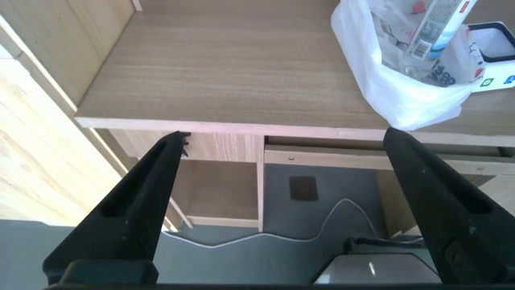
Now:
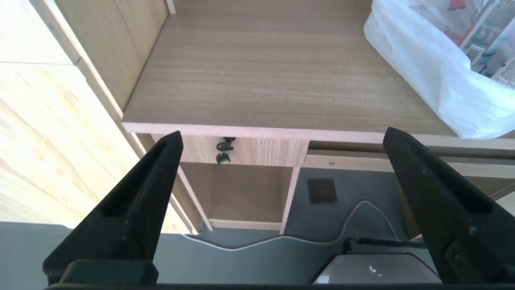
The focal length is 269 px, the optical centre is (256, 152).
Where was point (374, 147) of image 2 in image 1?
[330, 143]
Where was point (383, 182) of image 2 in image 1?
[363, 180]
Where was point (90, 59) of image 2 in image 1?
[33, 53]
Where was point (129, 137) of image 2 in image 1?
[87, 132]
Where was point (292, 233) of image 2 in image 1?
[272, 230]
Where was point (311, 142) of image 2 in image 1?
[266, 137]
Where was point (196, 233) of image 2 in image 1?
[176, 230]
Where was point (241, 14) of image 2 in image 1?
[206, 12]
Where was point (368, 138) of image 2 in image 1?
[318, 133]
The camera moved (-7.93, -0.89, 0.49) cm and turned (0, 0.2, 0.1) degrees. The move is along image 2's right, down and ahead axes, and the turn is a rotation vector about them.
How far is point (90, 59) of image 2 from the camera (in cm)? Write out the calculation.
In image 1: (33, 53)
Lens distortion: small
With the camera's turn undone = (33, 53) rotated by (0, -0.2, -0.1) degrees = (31, 53)
Disparity in x = 31 − 90 = -59 px
Pixels from centre = 31 − 256 = -225 px
Depth = (focal length × move right − pixels from centre × move ahead) / disparity = (269 × (-7.93) − (-225) × 0.49) / (-59) = (-2133.17 − (-110.25)) / (-59) = -2022.92 / (-59) = 34.3 cm
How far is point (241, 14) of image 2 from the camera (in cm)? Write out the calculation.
In image 1: (206, 12)
Lens distortion: small
With the camera's turn undone = (206, 12) rotated by (0, -0.2, -0.1) degrees = (205, 12)
Disparity in x = 205 − 241 = -36 px
Pixels from centre = 205 − 256 = -51 px
Depth = (focal length × move right − pixels from centre × move ahead) / disparity = (269 × (-7.93) − (-51) × 0.49) / (-36) = (-2133.17 − (-24.99)) / (-36) = -2108.18 / (-36) = 58.6 cm
